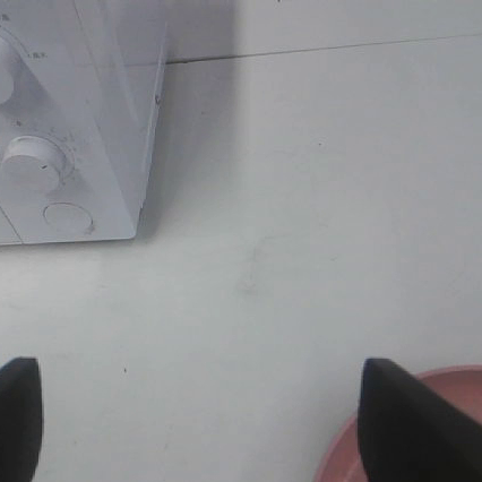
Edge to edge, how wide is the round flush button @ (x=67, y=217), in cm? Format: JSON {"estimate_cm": 3.5}
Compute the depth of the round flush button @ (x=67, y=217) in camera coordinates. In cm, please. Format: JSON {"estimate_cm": 41.6}
